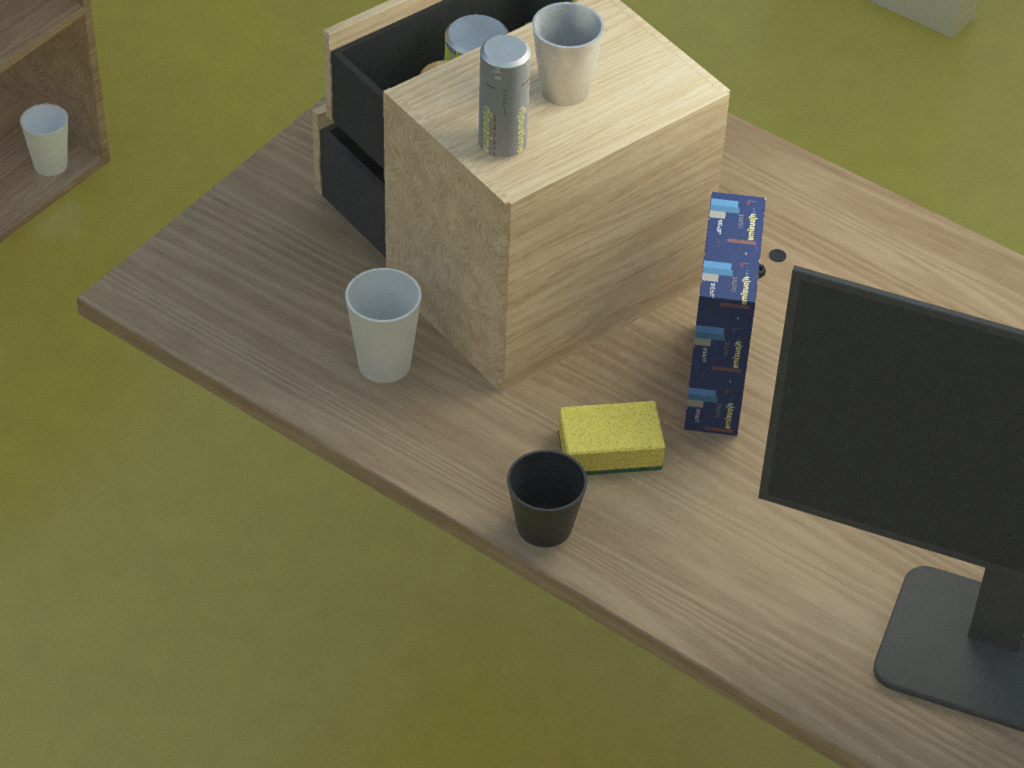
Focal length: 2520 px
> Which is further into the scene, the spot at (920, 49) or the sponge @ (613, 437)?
The spot at (920, 49).
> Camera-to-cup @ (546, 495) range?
Roughly 2.76 metres.
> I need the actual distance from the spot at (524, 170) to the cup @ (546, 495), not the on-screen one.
Roughly 0.36 metres.
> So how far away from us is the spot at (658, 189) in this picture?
Roughly 2.83 metres.
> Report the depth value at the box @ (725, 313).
Roughly 2.71 metres.
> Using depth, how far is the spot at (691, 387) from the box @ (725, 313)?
Roughly 0.12 metres.
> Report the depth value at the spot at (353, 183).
Roughly 3.00 metres.
